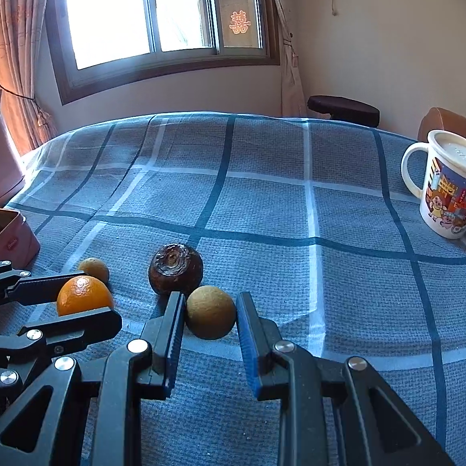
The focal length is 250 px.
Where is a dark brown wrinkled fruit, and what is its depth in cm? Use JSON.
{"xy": [176, 268], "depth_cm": 16.5}
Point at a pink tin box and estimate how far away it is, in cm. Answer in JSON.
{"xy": [13, 236], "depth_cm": 18.9}
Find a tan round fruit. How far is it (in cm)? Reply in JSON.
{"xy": [211, 312], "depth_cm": 10.9}
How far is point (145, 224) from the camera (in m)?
0.24
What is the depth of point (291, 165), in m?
0.28
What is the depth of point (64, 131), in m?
0.97
